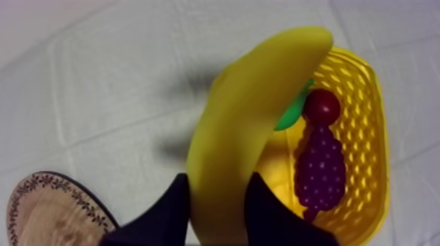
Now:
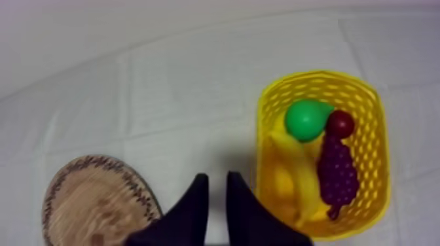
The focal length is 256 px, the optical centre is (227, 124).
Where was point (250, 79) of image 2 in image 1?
[199, 53]
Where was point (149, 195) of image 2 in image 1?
[103, 214]
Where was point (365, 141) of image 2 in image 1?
[354, 127]
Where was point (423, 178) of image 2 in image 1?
[419, 157]
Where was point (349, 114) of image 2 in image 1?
[333, 93]
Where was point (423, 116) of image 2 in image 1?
[418, 82]
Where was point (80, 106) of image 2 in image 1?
[15, 117]
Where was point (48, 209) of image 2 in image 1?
[14, 237]
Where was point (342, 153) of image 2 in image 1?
[327, 146]
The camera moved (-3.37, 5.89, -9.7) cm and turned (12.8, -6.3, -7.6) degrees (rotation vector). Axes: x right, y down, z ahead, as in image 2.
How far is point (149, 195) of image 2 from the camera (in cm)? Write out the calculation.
Match in image 1: (103, 214)
Lens distortion: too large to triangulate
Depth by eye ≈ 40.4 cm
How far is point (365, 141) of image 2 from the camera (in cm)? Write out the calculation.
Match in image 1: (354, 127)
Lens distortion: too large to triangulate
Depth by eye ≈ 35.2 cm
